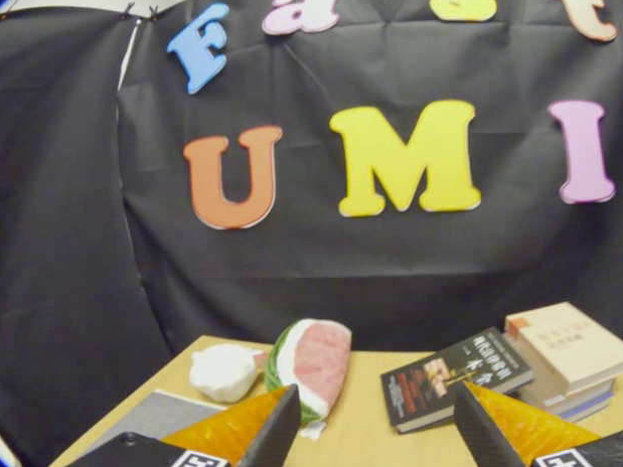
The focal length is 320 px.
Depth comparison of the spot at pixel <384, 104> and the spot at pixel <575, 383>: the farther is the spot at pixel <384, 104>.
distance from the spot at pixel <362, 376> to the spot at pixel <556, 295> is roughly 55.5 centimeters
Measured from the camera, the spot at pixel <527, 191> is 64.7 centimeters away.
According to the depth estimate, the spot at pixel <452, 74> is 67.4 centimeters from the camera.
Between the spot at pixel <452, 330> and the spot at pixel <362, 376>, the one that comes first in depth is the spot at pixel <362, 376>.
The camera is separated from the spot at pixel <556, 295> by 65.3 centimeters.
